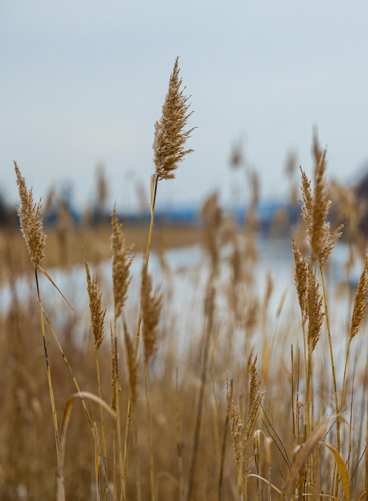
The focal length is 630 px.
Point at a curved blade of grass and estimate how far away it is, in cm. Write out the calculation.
Position in the image: (308, 448)
Opposite edges: (285, 486), (334, 414)
Apparent size = √((334 − 285)² + (486 − 414)²) = 87 px
Actual size ≈ 15.3 cm
Distance = focal length × actual size / apparent size = 630 × 15.3 / 87 = 110.8 cm
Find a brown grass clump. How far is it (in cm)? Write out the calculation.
Position in the image: (171, 128)
Opposite edges: (165, 179), (178, 58)
Apparent size = √((178 − 165)² + (179 − 58)²) = 122 px
Actual size ≈ 24.1 cm
Distance = focal length × actual size / apparent size = 630 × 24.1 / 122 = 124.5 cm
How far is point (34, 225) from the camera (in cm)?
124.2
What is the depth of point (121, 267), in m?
1.151
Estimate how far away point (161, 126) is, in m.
1.256
